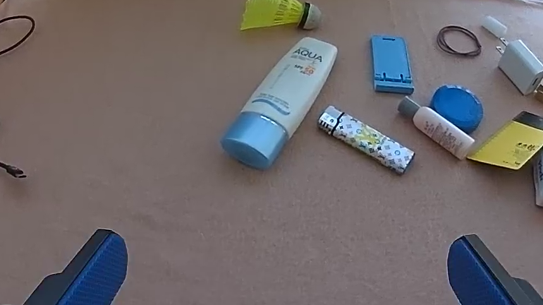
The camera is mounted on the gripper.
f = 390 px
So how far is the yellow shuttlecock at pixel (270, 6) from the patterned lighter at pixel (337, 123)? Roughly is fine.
Around 14 cm.
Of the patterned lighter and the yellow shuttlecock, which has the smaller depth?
The patterned lighter, by the look of it.
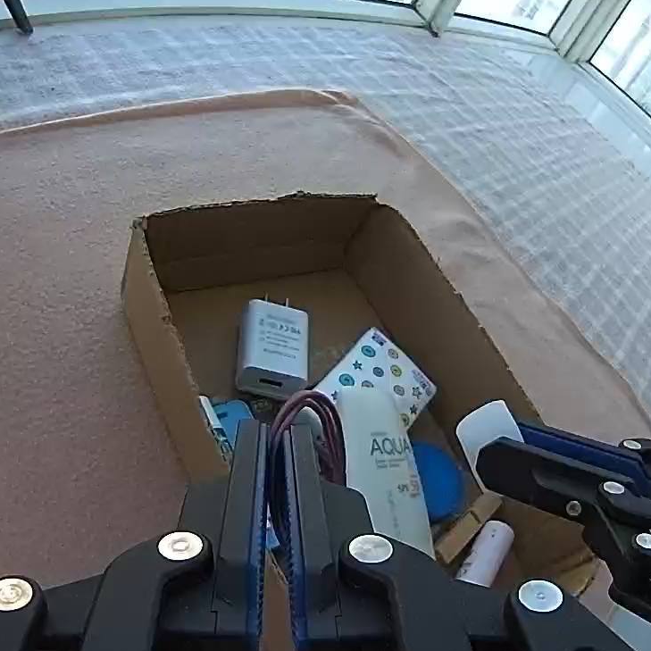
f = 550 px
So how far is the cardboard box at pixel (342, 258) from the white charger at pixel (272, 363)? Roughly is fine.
Around 12 cm.
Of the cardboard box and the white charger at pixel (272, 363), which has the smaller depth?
The white charger, by the look of it.
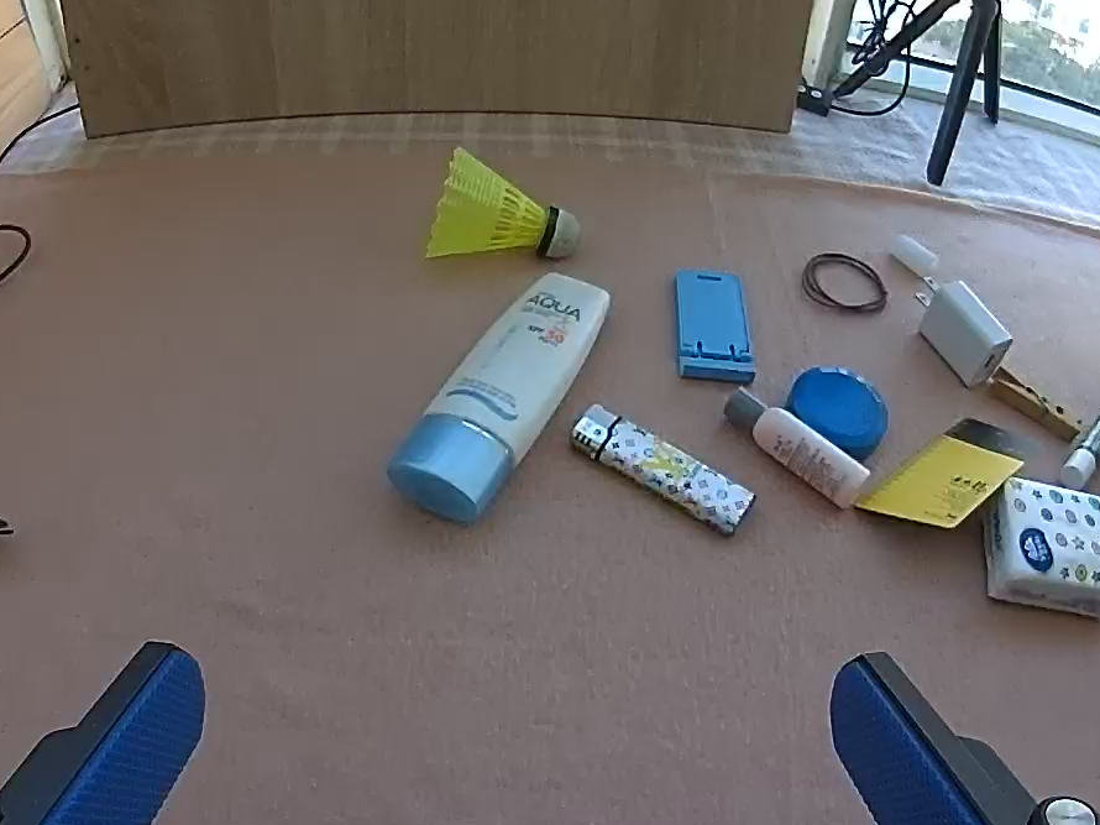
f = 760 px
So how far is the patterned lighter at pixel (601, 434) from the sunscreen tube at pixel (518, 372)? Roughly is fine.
Around 4 cm.
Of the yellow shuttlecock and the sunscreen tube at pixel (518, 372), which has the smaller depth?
The sunscreen tube, by the look of it.
